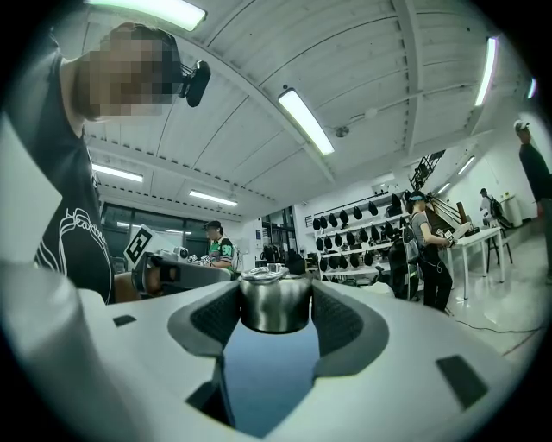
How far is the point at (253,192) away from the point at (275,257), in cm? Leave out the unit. 335.3
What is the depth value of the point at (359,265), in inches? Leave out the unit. 80.5
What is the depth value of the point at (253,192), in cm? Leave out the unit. 346.0
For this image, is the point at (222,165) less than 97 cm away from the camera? No
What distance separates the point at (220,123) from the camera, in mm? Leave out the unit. 1491
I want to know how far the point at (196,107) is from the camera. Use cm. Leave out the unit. 117.3
